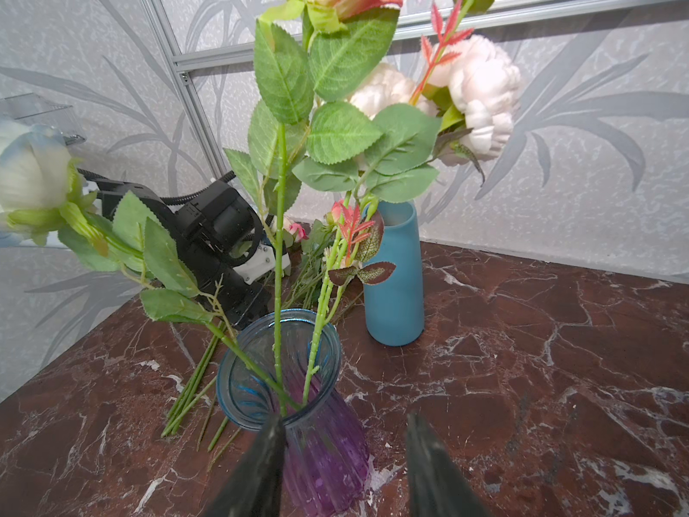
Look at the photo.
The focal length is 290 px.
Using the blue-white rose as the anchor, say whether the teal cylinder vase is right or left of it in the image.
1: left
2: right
2
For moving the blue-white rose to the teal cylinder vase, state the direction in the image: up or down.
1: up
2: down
2
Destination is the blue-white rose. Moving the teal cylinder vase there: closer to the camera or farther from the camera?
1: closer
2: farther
1
